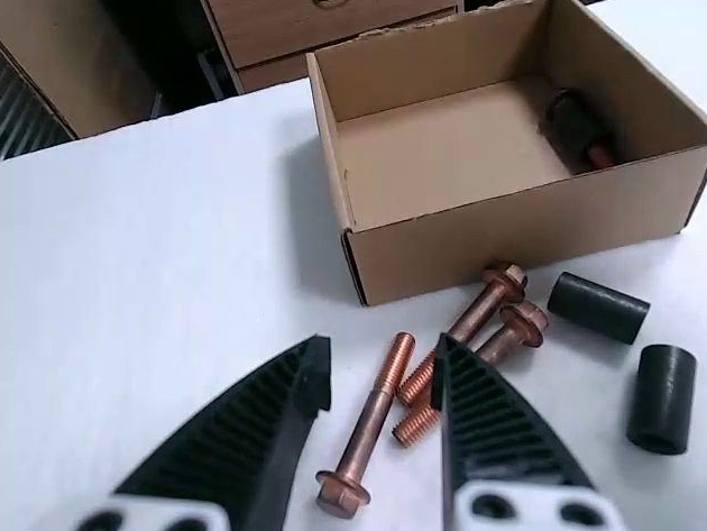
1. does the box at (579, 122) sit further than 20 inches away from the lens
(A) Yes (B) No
B
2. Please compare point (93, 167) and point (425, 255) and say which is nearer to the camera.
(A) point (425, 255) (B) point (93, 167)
A
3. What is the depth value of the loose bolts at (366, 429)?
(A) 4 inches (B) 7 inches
B
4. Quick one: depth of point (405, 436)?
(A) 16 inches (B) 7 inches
B
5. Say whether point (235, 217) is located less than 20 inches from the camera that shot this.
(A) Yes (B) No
A
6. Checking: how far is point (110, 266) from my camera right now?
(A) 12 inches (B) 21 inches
A
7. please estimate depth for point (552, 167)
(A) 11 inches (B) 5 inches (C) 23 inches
A
